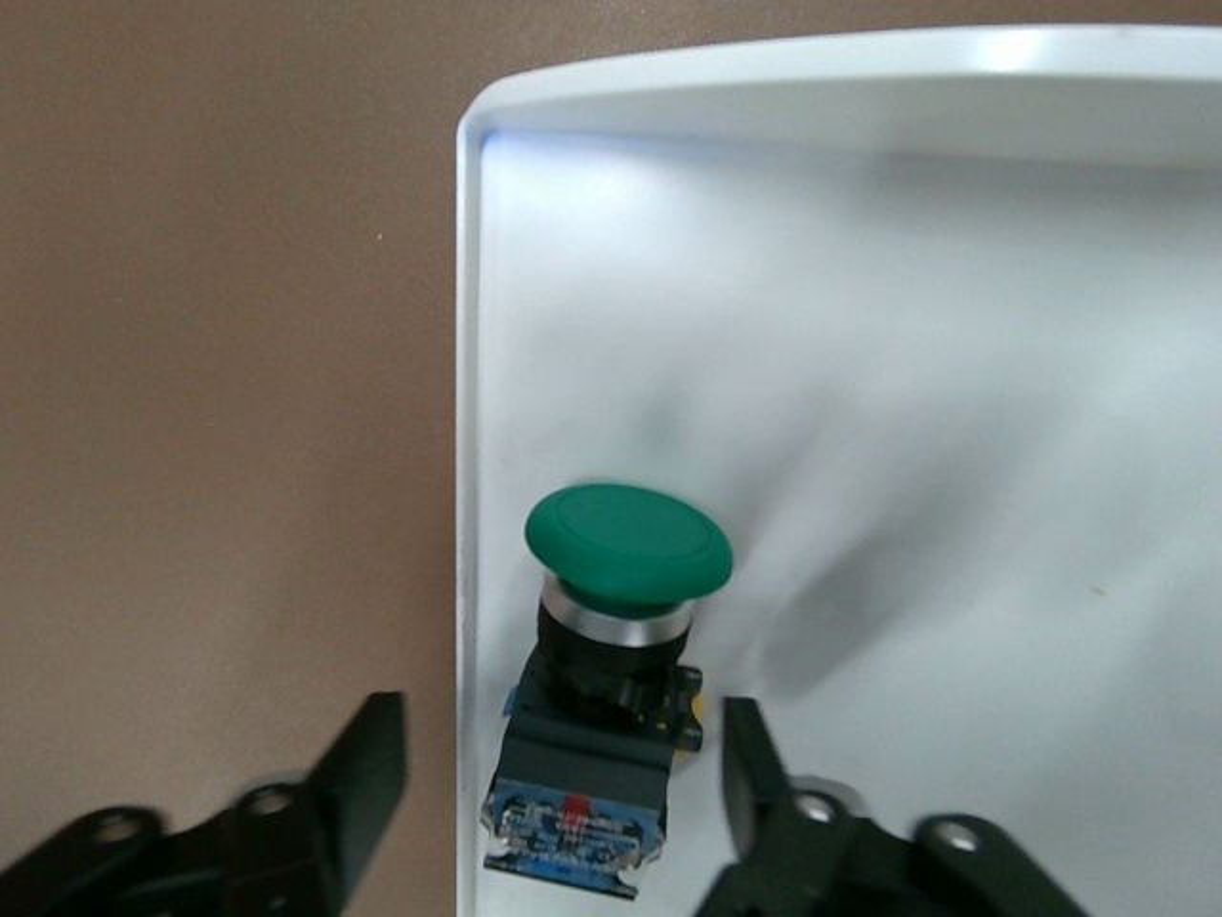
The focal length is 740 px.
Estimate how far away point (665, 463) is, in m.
0.17
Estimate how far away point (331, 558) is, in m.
0.25
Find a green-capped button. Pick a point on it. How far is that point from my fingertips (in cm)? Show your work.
Where the fingertips would meet: at (567, 730), depth ≈ 16.4 cm
Green-capped button: at (634, 553), depth ≈ 14.2 cm
Forward = object depth - fingertip depth = 14.2 - 16.4 = -2.2 cm
Right of the fingertips ≈ 1.4 cm
Down from the fingertips ≈ -4.2 cm
Distance = √(forward² + right² + down²) = √((-2.2)² + 1.4² + (-4.2)²) = 4.9 cm
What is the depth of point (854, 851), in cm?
10.7
